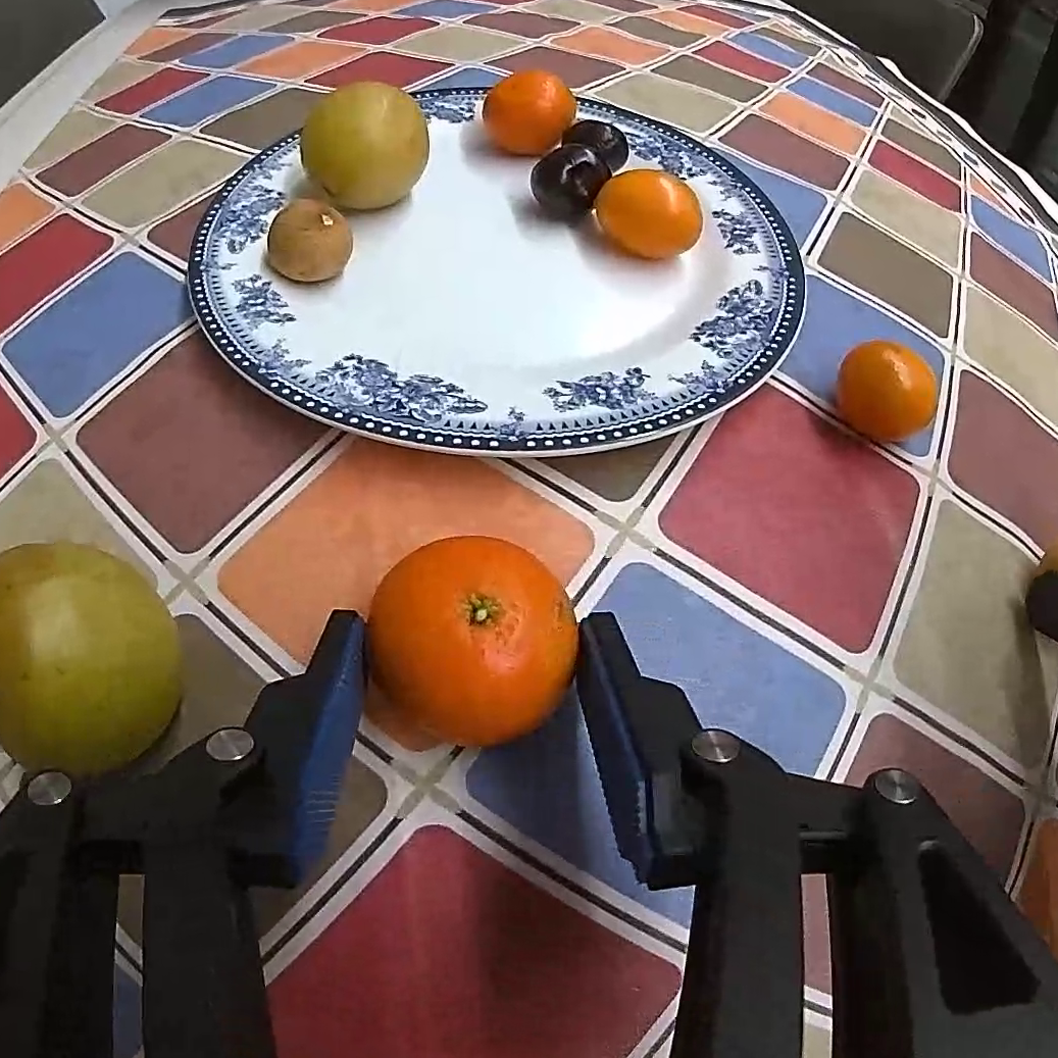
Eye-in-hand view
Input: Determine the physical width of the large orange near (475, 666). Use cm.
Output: ~3.7 cm
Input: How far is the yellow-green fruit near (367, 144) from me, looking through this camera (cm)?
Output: ~19.0 cm
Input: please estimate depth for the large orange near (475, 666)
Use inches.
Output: ~3.8 in
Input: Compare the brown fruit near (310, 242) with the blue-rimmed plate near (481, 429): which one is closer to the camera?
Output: the blue-rimmed plate
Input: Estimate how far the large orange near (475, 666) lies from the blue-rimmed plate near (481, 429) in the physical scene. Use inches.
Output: ~2.6 in
